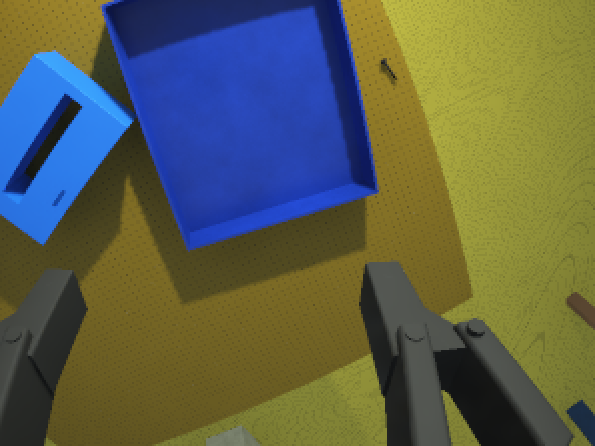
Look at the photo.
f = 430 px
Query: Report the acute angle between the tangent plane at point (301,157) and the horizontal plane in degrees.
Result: 0
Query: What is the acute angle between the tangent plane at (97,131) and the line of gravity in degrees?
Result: 90
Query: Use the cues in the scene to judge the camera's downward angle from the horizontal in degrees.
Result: 62
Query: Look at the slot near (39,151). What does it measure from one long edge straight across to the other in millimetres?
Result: 20
